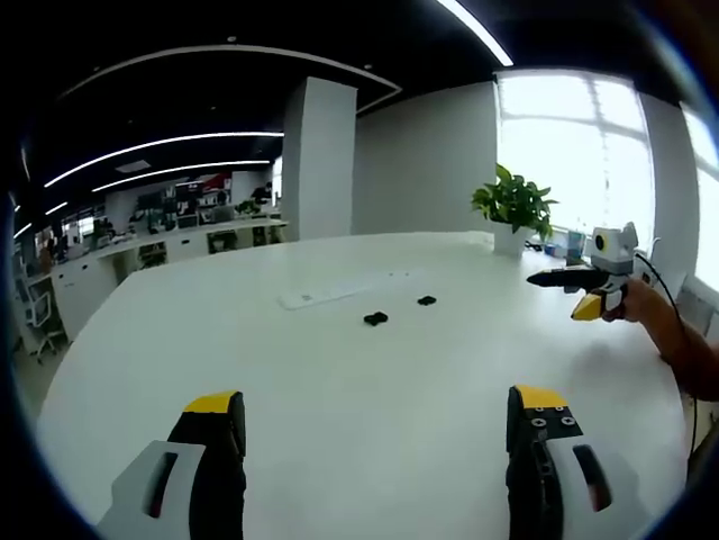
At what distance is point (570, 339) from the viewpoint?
0.258 m

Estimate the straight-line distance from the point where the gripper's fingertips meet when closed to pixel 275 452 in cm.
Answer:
9.3

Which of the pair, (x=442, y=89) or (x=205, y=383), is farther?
(x=442, y=89)

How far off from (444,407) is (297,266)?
490 millimetres

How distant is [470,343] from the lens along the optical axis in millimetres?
269

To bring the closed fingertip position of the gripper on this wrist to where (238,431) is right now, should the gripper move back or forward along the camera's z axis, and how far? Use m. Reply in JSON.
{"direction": "back", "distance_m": 0.049}

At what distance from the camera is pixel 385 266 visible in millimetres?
596

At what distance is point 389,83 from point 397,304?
129.94 inches

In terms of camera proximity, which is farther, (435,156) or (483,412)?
(435,156)

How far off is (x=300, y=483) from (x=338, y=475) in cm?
2.6

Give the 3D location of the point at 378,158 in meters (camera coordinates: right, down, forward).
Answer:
(0.109, -1.864, 3.210)

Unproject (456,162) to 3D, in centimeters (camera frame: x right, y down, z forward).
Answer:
(97.2, -136.5, 232.8)

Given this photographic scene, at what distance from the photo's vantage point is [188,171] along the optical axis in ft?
13.575

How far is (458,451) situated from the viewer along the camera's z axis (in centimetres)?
13.2

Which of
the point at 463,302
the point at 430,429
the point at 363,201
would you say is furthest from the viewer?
the point at 363,201

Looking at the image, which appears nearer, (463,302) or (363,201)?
(463,302)

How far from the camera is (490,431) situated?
0.145 metres

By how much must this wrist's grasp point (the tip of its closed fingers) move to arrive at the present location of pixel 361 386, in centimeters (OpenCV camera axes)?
(-0.6, 4.3, 7.8)

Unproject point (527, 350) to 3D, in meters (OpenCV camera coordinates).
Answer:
(0.198, 0.085, 0.246)

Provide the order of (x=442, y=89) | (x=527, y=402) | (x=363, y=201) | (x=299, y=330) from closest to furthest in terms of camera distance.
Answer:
1. (x=527, y=402)
2. (x=299, y=330)
3. (x=442, y=89)
4. (x=363, y=201)

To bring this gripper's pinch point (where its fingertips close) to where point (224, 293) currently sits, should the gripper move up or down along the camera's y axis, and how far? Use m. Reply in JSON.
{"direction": "up", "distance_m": 0.032}

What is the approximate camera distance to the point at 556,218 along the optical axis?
5.622 feet

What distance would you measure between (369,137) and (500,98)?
2.096 meters

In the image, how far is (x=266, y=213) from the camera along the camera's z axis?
14.449ft

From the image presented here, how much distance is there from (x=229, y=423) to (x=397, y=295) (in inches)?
14.19

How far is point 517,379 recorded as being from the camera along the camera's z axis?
0.200 m

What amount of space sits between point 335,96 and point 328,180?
109.6 centimetres
